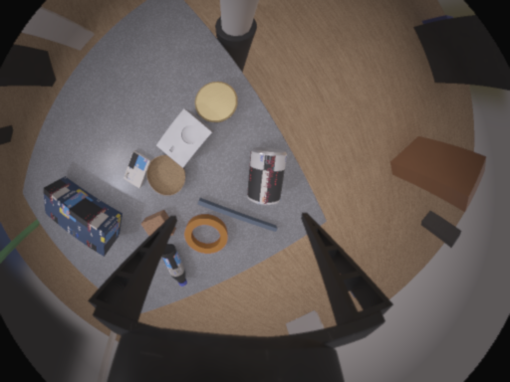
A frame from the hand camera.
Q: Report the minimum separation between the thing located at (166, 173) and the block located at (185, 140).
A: 0.3 inches
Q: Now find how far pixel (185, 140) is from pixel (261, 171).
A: 6.1 inches
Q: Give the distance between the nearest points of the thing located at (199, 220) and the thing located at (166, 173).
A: 3.1 inches
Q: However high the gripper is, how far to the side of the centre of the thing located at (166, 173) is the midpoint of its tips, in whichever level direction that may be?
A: 6.0 inches
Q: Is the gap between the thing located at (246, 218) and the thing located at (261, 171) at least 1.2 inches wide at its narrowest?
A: yes
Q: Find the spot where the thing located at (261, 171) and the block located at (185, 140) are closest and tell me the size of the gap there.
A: 3.3 inches
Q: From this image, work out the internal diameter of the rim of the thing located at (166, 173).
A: 3.6 inches
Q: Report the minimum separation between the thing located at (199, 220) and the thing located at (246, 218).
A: 0.9 inches
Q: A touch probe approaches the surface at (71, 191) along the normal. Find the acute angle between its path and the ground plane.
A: 0°
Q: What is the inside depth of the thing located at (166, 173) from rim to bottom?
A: 0.9 inches
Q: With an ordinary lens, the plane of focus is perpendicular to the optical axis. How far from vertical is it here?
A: 67°
